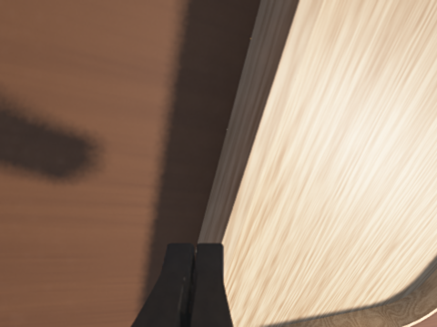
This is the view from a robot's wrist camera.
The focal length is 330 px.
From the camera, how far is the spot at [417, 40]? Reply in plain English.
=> Approximately 12.5cm.
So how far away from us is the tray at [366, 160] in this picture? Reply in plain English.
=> The tray at [366, 160] sits about 15.8cm away.
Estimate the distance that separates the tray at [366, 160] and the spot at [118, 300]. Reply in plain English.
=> approx 14.5cm
